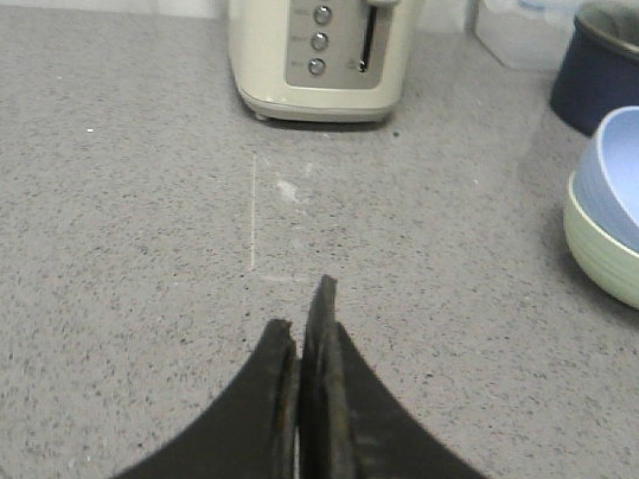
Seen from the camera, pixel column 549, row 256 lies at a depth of 41.6cm.
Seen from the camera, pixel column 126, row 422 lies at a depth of 27.7cm.
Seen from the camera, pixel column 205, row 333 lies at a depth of 32.4cm.
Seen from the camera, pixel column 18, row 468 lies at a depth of 25.4cm.
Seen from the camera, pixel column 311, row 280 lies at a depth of 36.8cm.
